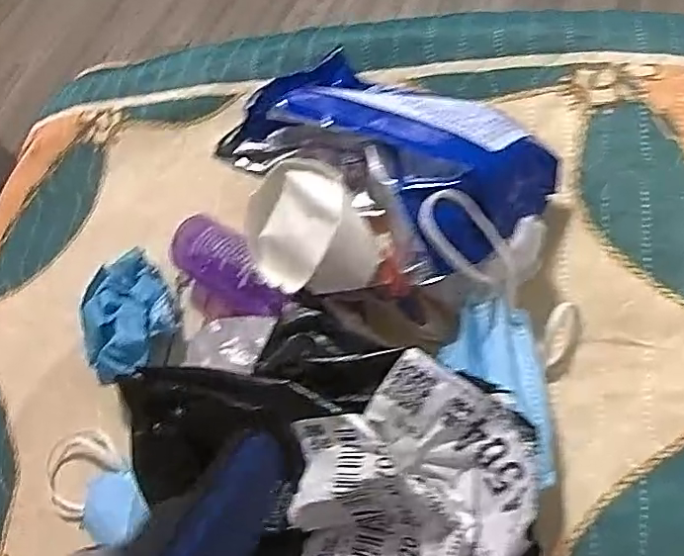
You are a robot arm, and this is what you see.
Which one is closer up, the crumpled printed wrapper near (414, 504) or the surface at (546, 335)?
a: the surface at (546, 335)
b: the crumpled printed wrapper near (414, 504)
b: the crumpled printed wrapper near (414, 504)
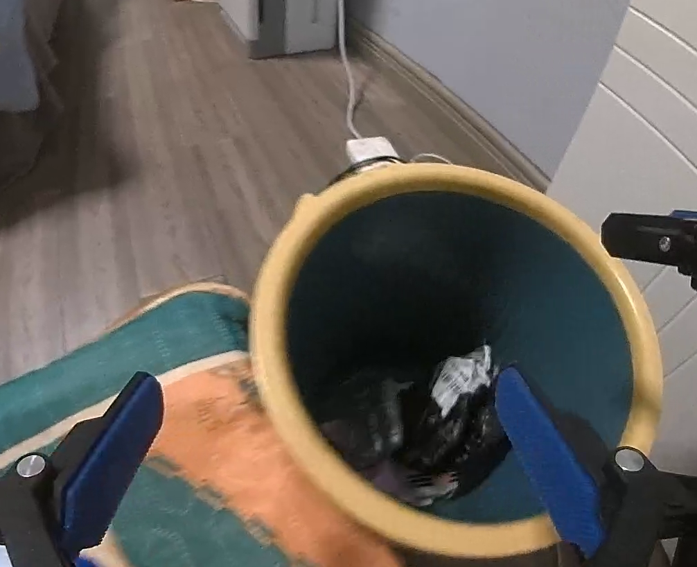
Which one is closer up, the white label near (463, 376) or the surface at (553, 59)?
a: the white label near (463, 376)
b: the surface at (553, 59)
a: the white label near (463, 376)
